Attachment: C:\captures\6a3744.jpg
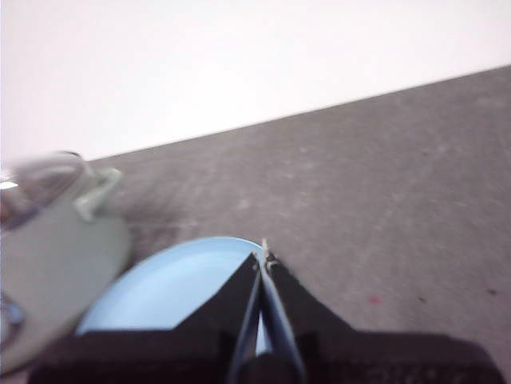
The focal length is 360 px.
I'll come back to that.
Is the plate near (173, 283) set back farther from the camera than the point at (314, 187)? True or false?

false

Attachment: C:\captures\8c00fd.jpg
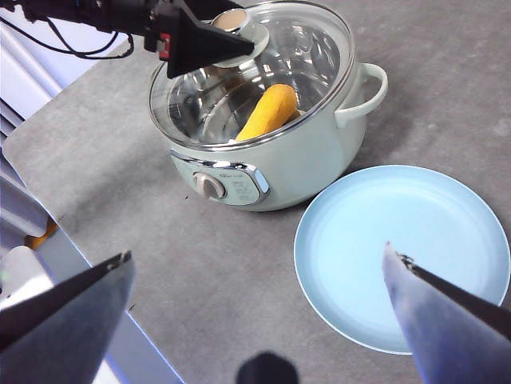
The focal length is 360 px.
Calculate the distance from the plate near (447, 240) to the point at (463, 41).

The plate near (447, 240) and the point at (463, 41) sit about 322 millimeters from each other.

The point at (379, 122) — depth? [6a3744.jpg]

In camera coordinates, the point at (379, 122) has a depth of 616 millimeters.

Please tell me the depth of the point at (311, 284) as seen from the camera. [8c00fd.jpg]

The point at (311, 284) has a depth from the camera of 375 millimeters.

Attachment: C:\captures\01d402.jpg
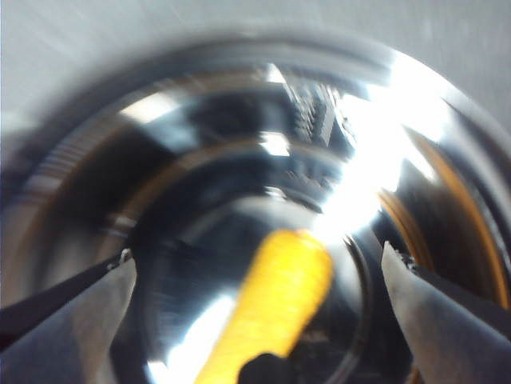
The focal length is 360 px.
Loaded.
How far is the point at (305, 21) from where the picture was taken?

The point at (305, 21) appears at a camera distance of 340 millimeters.

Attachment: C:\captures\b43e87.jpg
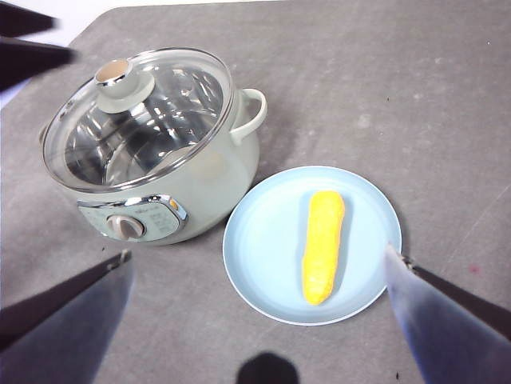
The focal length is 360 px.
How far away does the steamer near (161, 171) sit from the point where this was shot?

The photo places the steamer near (161, 171) at a depth of 361 millimeters.

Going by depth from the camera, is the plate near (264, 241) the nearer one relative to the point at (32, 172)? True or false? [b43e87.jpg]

true

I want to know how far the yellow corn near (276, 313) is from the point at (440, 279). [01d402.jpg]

Between the yellow corn near (276, 313) and the point at (440, 279), the distance is 84 millimeters.

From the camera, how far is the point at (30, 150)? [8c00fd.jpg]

The point at (30, 150) lies at roughly 689 millimeters from the camera.

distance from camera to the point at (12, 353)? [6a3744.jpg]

Relative to the camera, the point at (12, 353) sits at a depth of 319 millimeters.

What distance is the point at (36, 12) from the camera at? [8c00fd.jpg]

The distance from the camera to the point at (36, 12) comes out to 336 millimeters.

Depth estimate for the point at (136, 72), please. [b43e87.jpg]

The distance from the camera to the point at (136, 72) is 394 millimeters.

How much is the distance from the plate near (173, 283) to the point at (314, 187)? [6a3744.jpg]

The distance separating the plate near (173, 283) and the point at (314, 187) is roughly 222 millimeters.

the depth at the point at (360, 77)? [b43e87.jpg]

The distance from the camera to the point at (360, 77) comes out to 573 millimeters.

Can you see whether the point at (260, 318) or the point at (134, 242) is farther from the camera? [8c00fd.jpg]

Depth comparison of the point at (260, 318) and the point at (134, 242): the farther is the point at (134, 242).

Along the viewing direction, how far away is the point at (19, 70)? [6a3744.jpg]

The distance from the camera to the point at (19, 70) is 790 millimeters.

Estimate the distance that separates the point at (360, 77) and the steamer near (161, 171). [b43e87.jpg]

The 3D distance between the point at (360, 77) and the steamer near (161, 171) comes to 371 millimeters.

